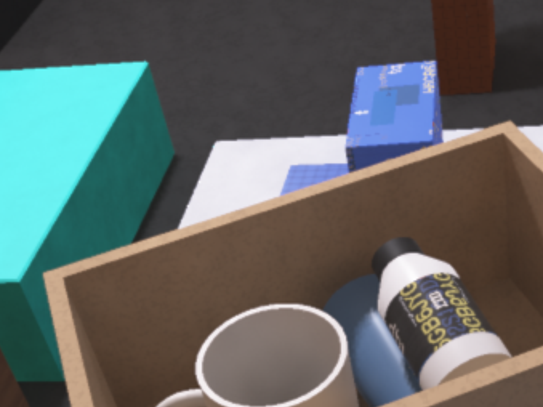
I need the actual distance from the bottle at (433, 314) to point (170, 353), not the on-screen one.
0.194 m
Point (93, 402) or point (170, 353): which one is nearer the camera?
point (93, 402)
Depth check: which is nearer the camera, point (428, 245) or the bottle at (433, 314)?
the bottle at (433, 314)
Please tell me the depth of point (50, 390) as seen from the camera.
1.712 m
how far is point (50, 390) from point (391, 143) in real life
1.154 m
